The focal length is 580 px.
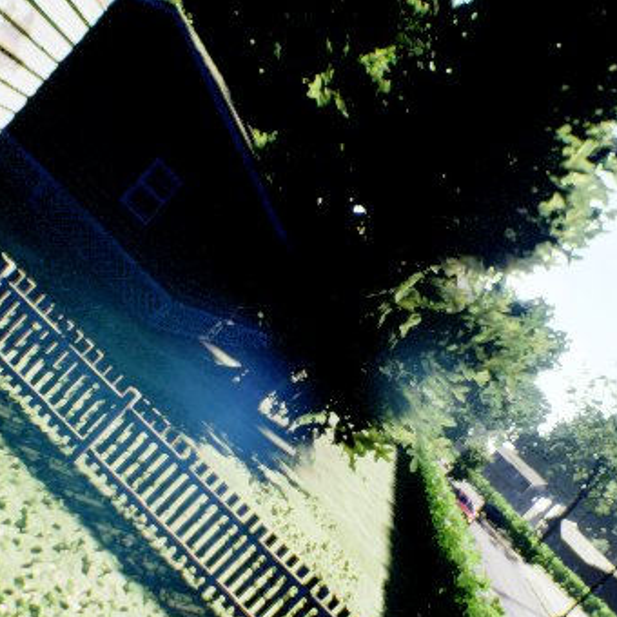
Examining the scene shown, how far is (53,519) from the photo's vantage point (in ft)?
21.4

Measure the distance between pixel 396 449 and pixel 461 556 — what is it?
30004 mm

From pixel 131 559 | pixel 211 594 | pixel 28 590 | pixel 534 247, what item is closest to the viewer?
pixel 28 590

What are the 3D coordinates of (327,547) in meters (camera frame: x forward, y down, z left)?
(12.75, 5.62, -0.47)

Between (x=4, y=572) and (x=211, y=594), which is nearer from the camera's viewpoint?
(x=4, y=572)

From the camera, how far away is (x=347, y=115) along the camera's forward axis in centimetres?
1875

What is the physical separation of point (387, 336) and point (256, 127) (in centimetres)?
1767

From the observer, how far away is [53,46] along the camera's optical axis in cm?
638

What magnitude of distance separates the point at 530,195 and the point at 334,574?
10426 mm

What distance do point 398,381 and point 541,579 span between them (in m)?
47.5

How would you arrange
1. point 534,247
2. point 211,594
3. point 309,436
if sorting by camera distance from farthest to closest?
point 309,436 > point 534,247 > point 211,594

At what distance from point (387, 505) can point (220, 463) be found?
41.0 feet

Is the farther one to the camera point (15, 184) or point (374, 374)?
point (15, 184)

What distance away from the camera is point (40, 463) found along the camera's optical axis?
7222 mm

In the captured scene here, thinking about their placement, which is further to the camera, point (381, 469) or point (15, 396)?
point (381, 469)

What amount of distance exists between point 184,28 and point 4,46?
41.0 feet

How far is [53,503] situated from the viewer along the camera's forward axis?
677 cm

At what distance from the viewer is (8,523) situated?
19.3ft

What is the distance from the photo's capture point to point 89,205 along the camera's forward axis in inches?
690

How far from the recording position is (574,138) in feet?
46.2

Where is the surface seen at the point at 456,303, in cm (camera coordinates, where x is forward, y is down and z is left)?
(1667, 3, -431)

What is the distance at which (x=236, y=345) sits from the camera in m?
25.3

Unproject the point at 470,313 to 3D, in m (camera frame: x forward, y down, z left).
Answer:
(16.21, 0.27, -4.61)
